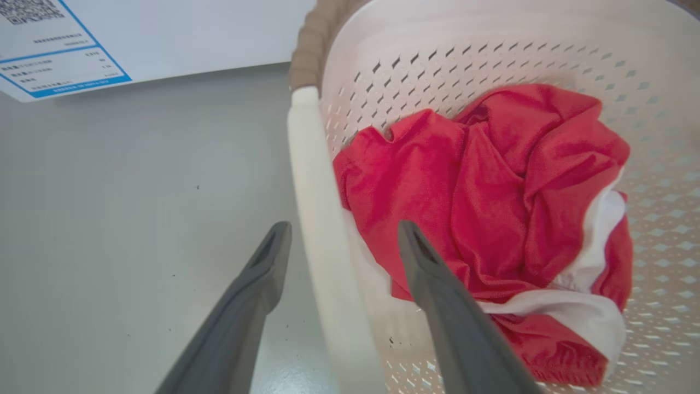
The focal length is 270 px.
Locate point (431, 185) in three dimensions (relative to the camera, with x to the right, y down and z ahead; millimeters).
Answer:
(57, -16, 187)

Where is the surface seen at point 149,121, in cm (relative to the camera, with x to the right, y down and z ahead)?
(-18.5, -8.0, 24.6)

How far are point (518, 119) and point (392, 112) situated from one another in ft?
0.283

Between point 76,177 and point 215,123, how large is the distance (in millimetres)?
125

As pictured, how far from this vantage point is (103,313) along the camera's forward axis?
0.673 feet

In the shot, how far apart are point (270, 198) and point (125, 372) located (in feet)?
0.567

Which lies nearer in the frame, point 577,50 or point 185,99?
point 577,50

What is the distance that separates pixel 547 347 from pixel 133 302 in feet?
0.957

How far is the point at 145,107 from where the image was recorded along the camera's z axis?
24.9 cm

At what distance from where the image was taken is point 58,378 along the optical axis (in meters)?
0.189

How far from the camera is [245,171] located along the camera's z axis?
0.245m

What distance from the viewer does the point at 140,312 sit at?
0.686 feet

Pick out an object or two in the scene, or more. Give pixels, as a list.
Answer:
- handle [309, 54]
- blue-edged label [55, 55]
- garment [493, 191]

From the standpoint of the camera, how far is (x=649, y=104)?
16.9cm

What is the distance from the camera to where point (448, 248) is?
0.181 metres

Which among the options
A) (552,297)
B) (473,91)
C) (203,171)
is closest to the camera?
(552,297)

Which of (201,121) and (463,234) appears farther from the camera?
(201,121)

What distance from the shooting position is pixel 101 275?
211mm
